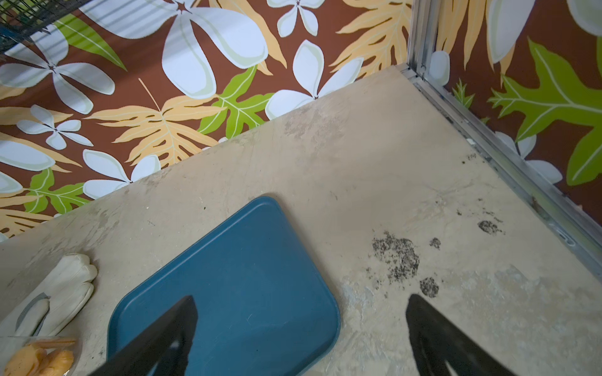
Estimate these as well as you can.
<question>Figure out the distance from the fingertips to the dark blue tray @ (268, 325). Give it in millimeters.</question>
<answer>198</answer>
